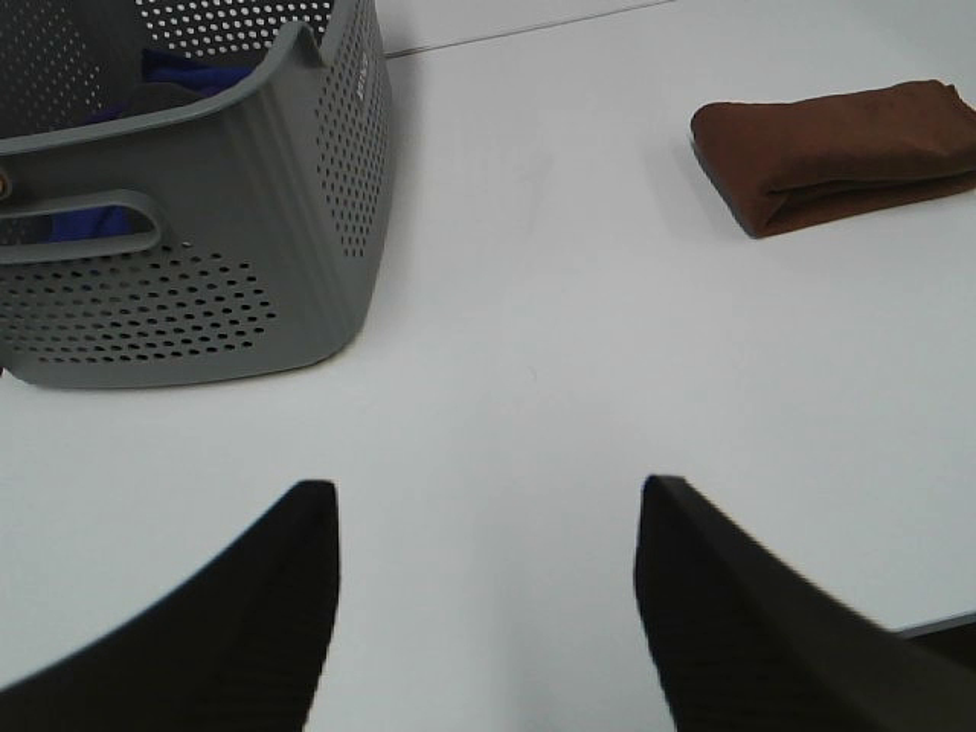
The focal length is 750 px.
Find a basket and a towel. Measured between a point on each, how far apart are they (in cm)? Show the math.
Basket: pixel (199, 260), depth ~ 38.4 cm
Towel: pixel (839, 151), depth ~ 47.3 cm
Difference across the image ~ 37.3 cm
Depth difference = 47.3 - 38.4 = 8.9 cm
Distance = sqrt(difference across the image**2 + depth difference**2) = sqrt(37.3**2 + 8.9**2) = 38.3 cm
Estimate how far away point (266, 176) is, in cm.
35.3
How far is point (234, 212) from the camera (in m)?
0.360
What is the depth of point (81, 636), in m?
0.378
